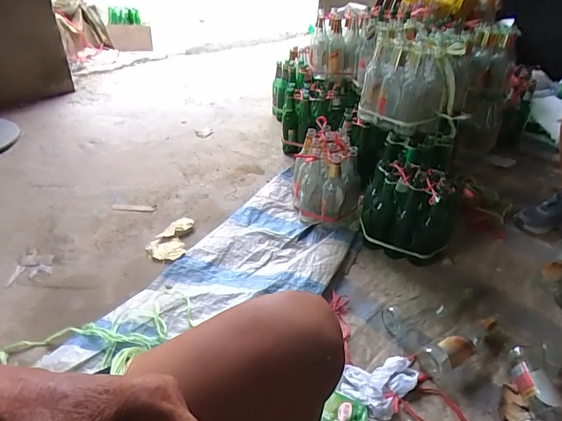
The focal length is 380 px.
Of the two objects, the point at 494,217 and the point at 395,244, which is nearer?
the point at 395,244

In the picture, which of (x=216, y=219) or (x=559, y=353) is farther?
(x=216, y=219)

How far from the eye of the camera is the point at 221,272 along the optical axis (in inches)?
45.19

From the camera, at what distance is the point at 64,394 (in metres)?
0.220

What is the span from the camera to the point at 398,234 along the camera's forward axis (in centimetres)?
121.8

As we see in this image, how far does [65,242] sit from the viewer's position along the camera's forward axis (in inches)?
50.27

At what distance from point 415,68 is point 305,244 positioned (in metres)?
0.703

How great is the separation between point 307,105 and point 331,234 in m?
0.809

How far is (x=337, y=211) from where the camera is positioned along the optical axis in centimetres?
134.6

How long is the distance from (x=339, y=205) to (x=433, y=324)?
19.72 inches

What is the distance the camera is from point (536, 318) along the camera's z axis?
3.556 ft

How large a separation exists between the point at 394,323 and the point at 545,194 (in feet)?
3.977

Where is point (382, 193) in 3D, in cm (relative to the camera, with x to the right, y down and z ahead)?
(31.3, -5.4, 118.4)

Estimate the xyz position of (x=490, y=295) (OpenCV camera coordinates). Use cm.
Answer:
(61.9, 25.1, 113.9)

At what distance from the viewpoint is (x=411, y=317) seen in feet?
3.375

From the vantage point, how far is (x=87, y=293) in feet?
3.537

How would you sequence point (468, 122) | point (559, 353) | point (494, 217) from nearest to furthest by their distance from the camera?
point (559, 353) → point (494, 217) → point (468, 122)

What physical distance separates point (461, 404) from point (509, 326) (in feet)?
1.008

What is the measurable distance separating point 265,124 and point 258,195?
834 mm

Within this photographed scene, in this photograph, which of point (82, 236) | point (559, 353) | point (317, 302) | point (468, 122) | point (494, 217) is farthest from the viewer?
point (468, 122)

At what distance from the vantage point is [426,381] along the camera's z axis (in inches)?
35.19

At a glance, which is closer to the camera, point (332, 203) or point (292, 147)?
point (332, 203)

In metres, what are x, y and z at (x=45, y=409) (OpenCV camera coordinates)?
(-0.130, 0.110, 0.213)
